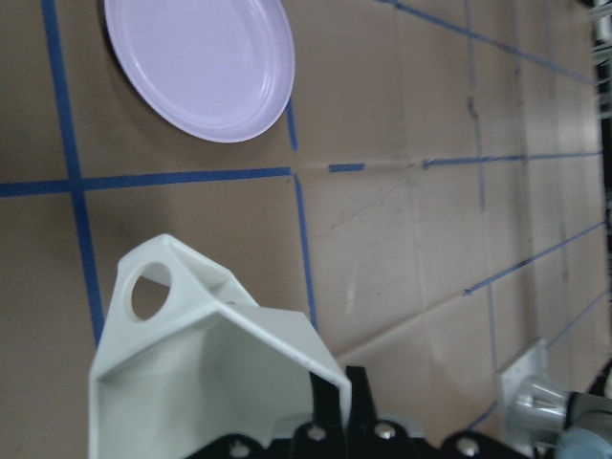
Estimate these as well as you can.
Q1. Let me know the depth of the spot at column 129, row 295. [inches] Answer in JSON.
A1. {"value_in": 6.2}

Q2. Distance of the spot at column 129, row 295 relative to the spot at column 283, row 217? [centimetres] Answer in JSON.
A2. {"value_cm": 34.5}

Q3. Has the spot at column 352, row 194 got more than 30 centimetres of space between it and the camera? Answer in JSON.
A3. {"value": true}

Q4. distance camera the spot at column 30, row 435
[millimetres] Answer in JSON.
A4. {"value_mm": 320}

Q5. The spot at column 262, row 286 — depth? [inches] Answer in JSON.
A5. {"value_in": 18.8}

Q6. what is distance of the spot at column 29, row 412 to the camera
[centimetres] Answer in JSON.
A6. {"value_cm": 32.0}

